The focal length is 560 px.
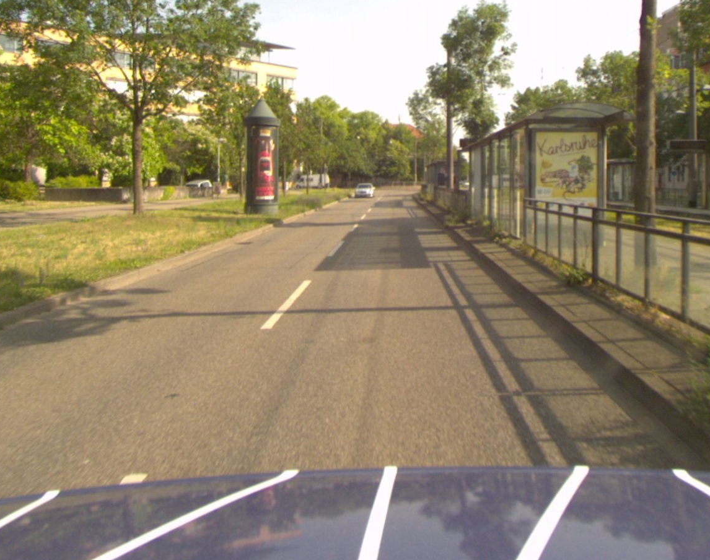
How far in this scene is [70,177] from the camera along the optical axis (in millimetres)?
37064

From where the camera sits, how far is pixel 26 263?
11.0 meters

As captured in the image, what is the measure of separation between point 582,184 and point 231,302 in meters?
6.50

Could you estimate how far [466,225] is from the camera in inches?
687

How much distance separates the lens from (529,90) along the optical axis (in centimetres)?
5194

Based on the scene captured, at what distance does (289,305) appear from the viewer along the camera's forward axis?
8.00 metres

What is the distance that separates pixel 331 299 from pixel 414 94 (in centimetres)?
2579

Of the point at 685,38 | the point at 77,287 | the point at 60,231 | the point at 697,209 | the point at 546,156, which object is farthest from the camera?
the point at 697,209

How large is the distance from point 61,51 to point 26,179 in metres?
20.0

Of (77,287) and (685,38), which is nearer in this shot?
(77,287)

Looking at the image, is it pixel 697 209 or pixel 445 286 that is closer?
pixel 445 286

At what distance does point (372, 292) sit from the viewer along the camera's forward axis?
341 inches

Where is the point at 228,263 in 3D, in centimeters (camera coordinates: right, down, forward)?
(-270, -42, 1257)

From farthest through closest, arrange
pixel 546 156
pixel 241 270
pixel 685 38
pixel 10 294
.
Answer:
pixel 685 38, pixel 241 270, pixel 546 156, pixel 10 294

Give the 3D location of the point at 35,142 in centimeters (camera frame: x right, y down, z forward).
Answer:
(-1777, -784, 3204)

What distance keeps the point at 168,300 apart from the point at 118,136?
34511 mm

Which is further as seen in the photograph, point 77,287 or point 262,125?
point 262,125

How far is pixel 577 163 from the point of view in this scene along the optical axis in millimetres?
9998

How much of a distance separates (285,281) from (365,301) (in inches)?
88.8

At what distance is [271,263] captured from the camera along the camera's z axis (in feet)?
39.6

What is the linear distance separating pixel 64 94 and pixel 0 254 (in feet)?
27.1

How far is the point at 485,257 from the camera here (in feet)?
35.8

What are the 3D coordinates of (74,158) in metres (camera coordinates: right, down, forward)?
(-16.48, -7.32, 33.85)
